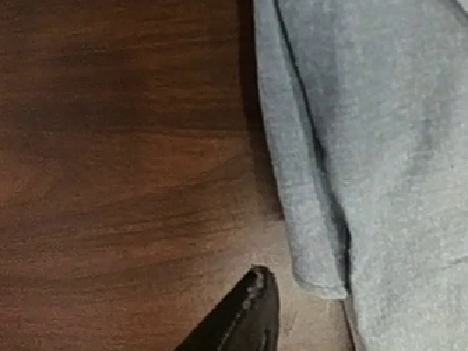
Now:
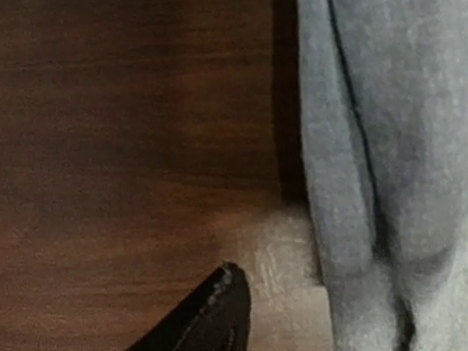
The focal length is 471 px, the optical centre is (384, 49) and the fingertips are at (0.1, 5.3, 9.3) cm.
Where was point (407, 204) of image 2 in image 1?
[331, 125]
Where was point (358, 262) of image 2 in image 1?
[301, 173]
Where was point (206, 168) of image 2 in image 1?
[193, 123]
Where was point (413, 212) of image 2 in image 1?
[336, 131]
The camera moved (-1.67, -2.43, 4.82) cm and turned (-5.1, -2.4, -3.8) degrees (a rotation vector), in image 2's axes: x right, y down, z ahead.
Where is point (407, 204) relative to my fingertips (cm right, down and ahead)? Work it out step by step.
In image 1: (331, 125)
Lens distortion: small
Corrected for the turn = (331, 125) rotated by (5.1, 2.4, 3.8) degrees = (348, 79)
Shift in y = 79 − 204 = -125 px
Pixels from centre = 79 − 49 = 30 px
Depth = (focal length × move down − pixels from centre × move ahead) ÷ shift = (471 × (-2.43) − 30 × 4.82) ÷ (-125) = (-1144.53 − 144.6) ÷ (-125) = -1289.13 ÷ (-125) = 10.3 cm
Right of the camera = (x − centre x) × depth ÷ focal length = (407 − 384) × 10.3 ÷ 471 = 0.5 cm
Down from the camera = (y − centre y) × depth ÷ focal length = (204 − 49) × 10.3 ÷ 471 = 3.4 cm
Offset = (right, down, depth) − fingertips = (0.5, 3.4, 10.3) − (0.1, 5.3, 9.3) = (0.4, -1.9, 1.0) cm
Between the fingers? no
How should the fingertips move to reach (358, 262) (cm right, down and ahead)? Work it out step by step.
In image 1: (301, 173)
Lens distortion: large, but it mostly cancels out here
Corrected for the turn = (301, 173) rotated by (5.1, 2.4, 3.8) degrees = (316, 123)
Shift in y = 123 − 262 = -139 px
Pixels from centre = 123 − 49 = 74 px
Depth = (focal length × move down − pixels from centre × move ahead) ÷ shift = (471 × (-2.43) − 74 × 4.82) ÷ (-139) = (-1144.53 − 356.68) ÷ (-139) = -1501.21 ÷ (-139) = 10.8 cm
Right of the camera ≈ -0.7 cm
Down from the camera ≈ 5.2 cm
Offset = (right, down, depth) − fingertips = (-0.7, 5.2, 10.8) − (0.1, 5.3, 9.3) = (-0.8, -0.1, 1.5) cm
Between the fingers? maybe
